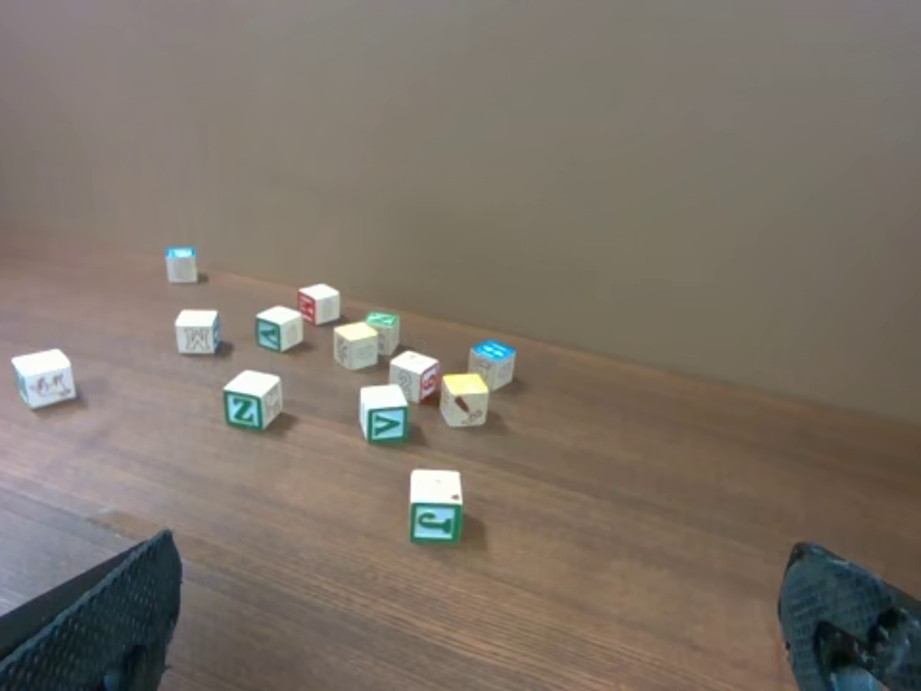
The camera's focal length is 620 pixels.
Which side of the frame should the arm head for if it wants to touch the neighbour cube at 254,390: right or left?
Left
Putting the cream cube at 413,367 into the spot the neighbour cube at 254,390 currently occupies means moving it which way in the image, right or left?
Left
